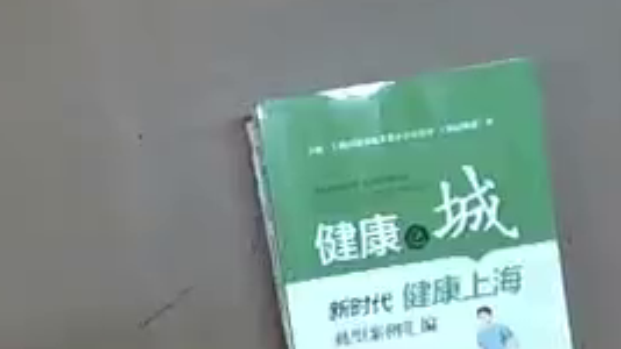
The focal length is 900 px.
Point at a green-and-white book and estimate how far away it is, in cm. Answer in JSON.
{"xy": [415, 264], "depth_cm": 55.8}
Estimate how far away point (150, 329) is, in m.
0.603
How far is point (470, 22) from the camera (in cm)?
59.1
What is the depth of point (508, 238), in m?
0.558
